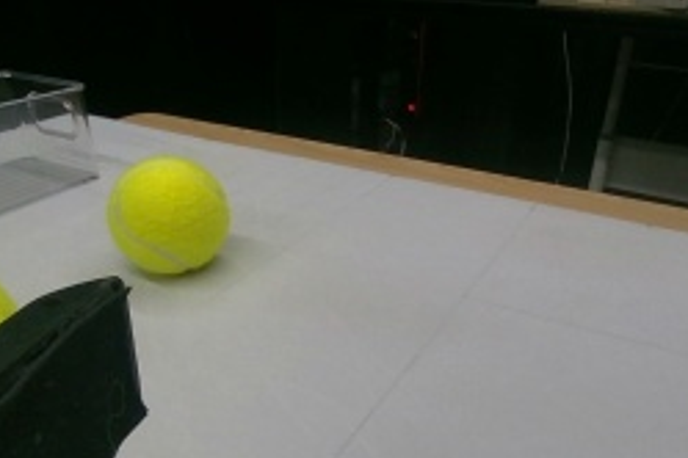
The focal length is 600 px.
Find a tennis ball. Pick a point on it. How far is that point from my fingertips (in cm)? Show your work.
Where the fingertips would meet: pixel (427, 316), depth ~ 11.2 cm
Tennis ball: pixel (167, 197), depth ~ 31.2 cm
Ahead = object depth - fingertip depth = 31.2 - 11.2 = 20.0 cm
Right of the fingertips ~ -12.0 cm
Down from the fingertips ~ -5.0 cm
Distance = sqrt(ahead**2 + right**2 + down**2) = sqrt(20.0**2 + (-12.0)**2 + (-5.0)**2) = 23.9 cm
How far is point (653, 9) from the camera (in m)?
1.056
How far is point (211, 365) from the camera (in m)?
0.274
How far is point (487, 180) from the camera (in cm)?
52.0
